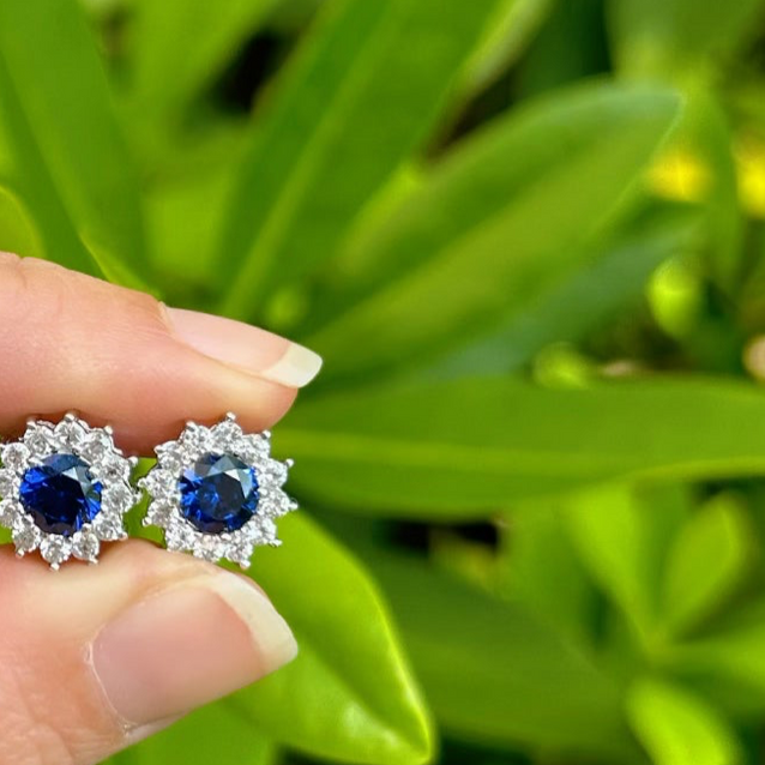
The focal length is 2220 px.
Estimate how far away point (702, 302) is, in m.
0.253
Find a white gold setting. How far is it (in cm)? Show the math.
Position in the image: (193, 455)
Endpoints: (148, 471), (295, 509)
Apparent span = sqrt((295 - 148)**2 + (509 - 471)**2) = 152 px
Actual span ~ 1.2 cm
Depth = focal length * actual span / apparent span = 2220 * 1.2 / 152 = 17.5 cm
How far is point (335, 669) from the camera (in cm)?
18.1
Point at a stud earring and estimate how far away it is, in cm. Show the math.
Position in the image: (64, 489)
Endpoints: (61, 419), (64, 562)
Apparent span = sqrt((64 - 61)**2 + (562 - 419)**2) = 143 px
Actual span ~ 1.1 cm
Depth = focal length * actual span / apparent span = 2220 * 1.1 / 143 = 17.1 cm
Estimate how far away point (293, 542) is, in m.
0.187
